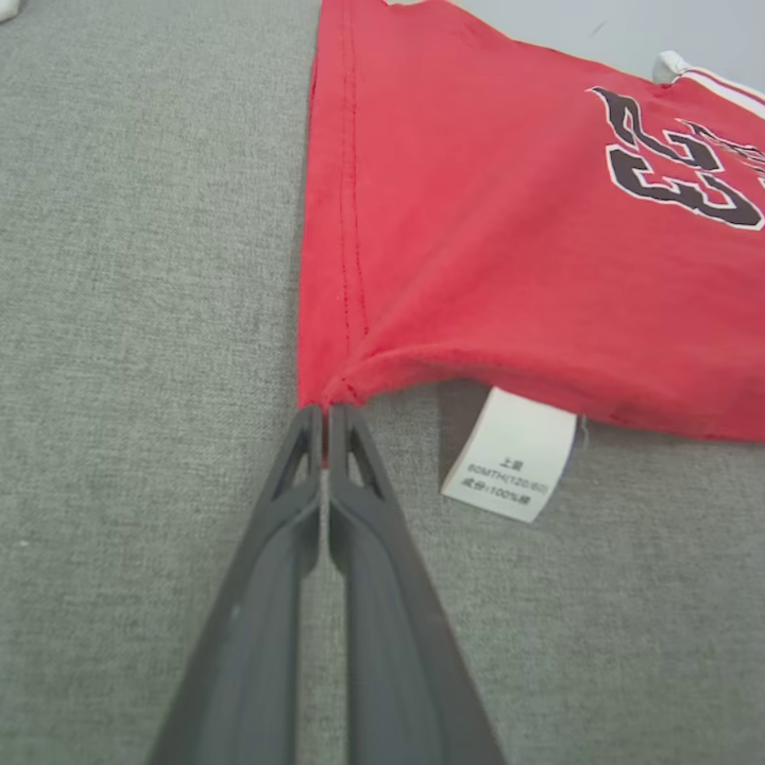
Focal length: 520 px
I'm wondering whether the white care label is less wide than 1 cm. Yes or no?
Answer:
No.
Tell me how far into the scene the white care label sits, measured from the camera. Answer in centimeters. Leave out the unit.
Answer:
12
